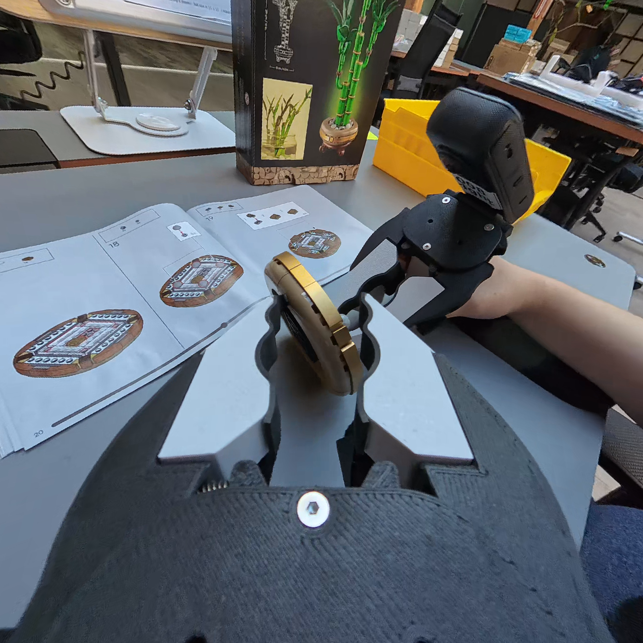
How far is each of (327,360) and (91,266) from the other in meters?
0.230

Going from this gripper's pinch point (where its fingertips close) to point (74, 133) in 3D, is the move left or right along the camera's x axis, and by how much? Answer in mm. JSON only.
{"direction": "left", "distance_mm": 338}

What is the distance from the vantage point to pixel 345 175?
0.452 m

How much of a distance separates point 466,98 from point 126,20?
1.198 feet

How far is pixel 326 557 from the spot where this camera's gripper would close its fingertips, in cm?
12.1

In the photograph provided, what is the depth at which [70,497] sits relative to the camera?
14.0cm

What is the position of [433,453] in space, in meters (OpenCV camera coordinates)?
(0.026, 0.031, 0.063)

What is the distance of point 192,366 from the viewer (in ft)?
0.289

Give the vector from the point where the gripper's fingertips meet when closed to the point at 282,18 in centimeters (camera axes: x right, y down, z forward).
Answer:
(-3.9, -29.3, 12.1)

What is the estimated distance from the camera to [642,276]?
7.235ft

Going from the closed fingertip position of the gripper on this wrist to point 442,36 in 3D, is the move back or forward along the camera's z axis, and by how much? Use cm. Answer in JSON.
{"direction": "forward", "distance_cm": 174.9}

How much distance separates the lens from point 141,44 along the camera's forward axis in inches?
132.11

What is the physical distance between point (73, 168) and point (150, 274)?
0.216 meters

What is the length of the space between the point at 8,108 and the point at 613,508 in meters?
2.474

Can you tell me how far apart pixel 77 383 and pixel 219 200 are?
25.8cm

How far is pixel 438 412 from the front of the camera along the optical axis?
0.239 feet

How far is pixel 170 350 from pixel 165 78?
3.941m

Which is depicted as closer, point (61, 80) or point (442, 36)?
point (442, 36)

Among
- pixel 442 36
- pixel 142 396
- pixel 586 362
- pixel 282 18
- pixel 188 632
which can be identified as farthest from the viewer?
pixel 442 36

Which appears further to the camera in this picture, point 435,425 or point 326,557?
point 435,425

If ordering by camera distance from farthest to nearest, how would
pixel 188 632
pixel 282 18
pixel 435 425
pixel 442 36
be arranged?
pixel 442 36 > pixel 282 18 > pixel 435 425 > pixel 188 632

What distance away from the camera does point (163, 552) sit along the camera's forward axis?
0.045 m

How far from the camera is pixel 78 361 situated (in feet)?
0.601

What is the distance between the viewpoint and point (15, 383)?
0.167 meters

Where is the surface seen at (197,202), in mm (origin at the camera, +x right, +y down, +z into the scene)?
(-151, -145, 328)

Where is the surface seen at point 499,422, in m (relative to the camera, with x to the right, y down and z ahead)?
(0.046, 0.026, 0.070)

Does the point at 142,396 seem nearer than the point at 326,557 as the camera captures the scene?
No
